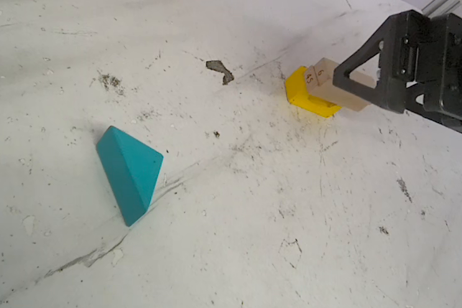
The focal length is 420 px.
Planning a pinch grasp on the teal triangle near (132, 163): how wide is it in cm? 3.8
